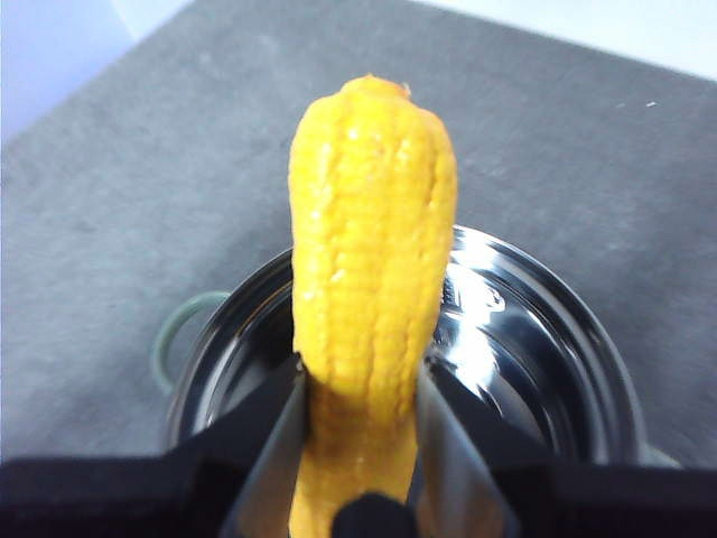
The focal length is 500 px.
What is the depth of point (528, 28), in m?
0.574
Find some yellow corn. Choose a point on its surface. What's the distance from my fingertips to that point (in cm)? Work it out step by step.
Where the fingertips would meet: at (367, 364), depth ≈ 13.4 cm
Yellow corn: at (372, 168), depth ≈ 10.4 cm
Forward = object depth − fingertip depth = 10.4 − 13.4 = -3.0 cm
Right of the fingertips ≈ 0.1 cm
Down from the fingertips ≈ -4.6 cm
Straight-line distance = √(forward² + right² + down²) = √((-3.0)² + 0.1² + (-4.6)²) = 5.5 cm
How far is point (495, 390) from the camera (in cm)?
32.6
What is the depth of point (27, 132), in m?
0.644
